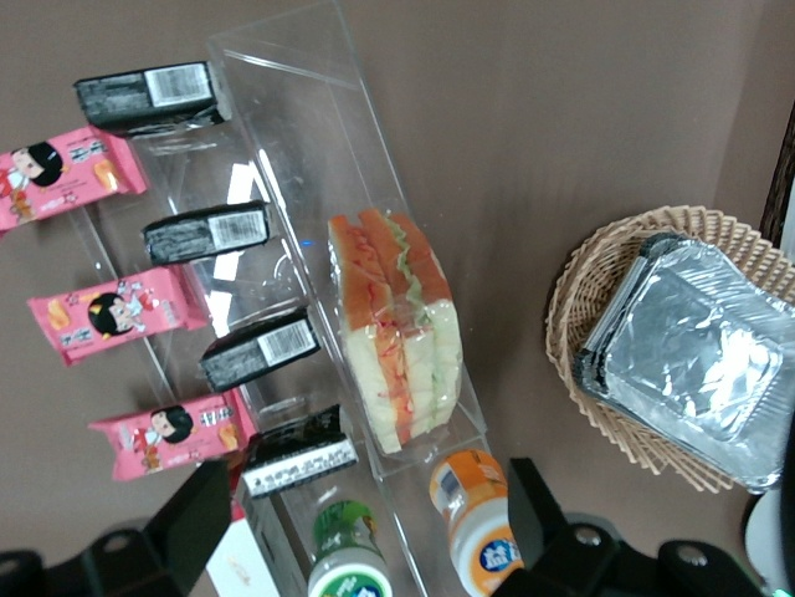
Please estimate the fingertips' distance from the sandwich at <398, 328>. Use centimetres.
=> The sandwich at <398, 328> is located 6.3 centimetres from the end effector's fingertips.
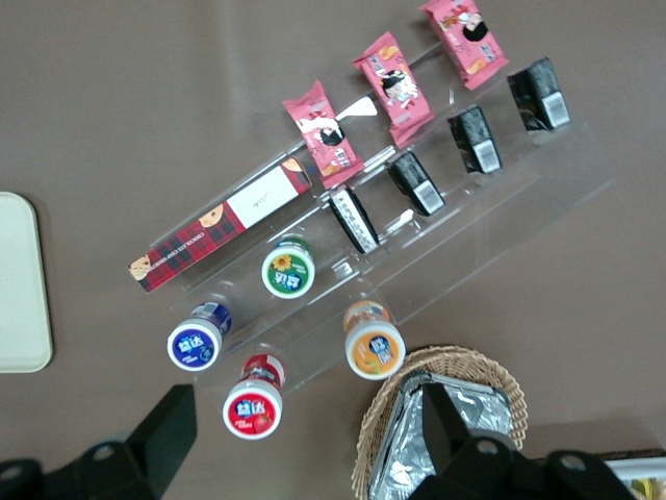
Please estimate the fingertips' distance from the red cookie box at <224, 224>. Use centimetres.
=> The red cookie box at <224, 224> is located 34.4 centimetres from the end effector's fingertips.
